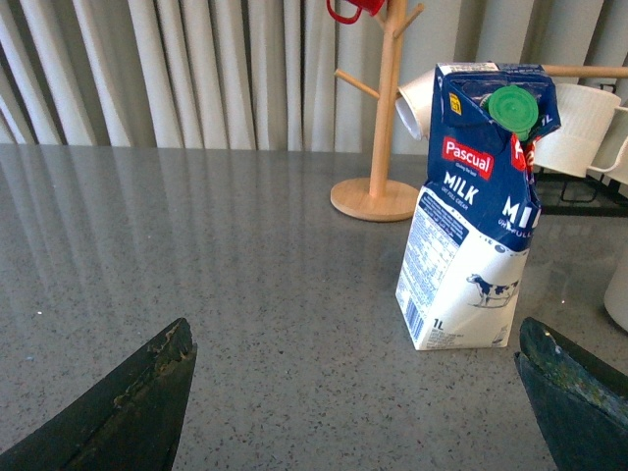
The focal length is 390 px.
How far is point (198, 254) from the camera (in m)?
0.418
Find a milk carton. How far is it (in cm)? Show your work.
Position in the image: (478, 206)
Endpoints: (453, 348), (503, 65)
Size in pixels = √((503 − 453)² + (348 − 65)²) = 287 px
Actual size ≈ 19.9 cm
Distance = focal length × actual size / size in pixels = 390 × 19.9 / 287 = 27.0 cm
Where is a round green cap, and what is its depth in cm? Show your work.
Position in the image: (513, 107)
Endpoints: (494, 93), (534, 123)
Size in pixels = √((534 − 494)² + (123 − 93)²) = 50 px
Actual size ≈ 3.0 cm
Distance = focal length × actual size / size in pixels = 390 × 3.0 / 50 = 23.4 cm
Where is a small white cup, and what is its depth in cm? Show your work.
Position in the image: (567, 151)
Endpoints: (572, 175), (594, 88)
Size in pixels = √((594 − 572)² + (175 − 88)²) = 90 px
Actual size ≈ 9.9 cm
Distance = focal length × actual size / size in pixels = 390 × 9.9 / 90 = 42.9 cm
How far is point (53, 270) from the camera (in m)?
0.385
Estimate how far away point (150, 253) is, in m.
0.417
